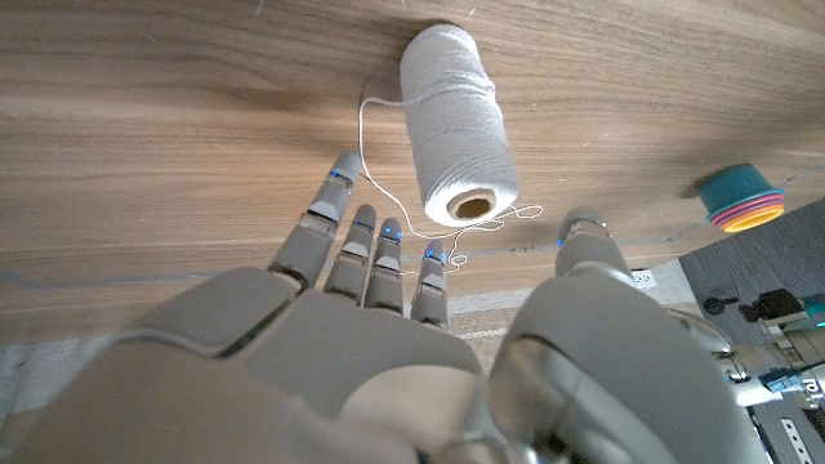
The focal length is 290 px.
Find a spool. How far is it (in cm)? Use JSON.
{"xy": [465, 168], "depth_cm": 13.8}
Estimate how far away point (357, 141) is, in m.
0.23
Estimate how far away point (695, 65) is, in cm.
22.7
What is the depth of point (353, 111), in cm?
20.8
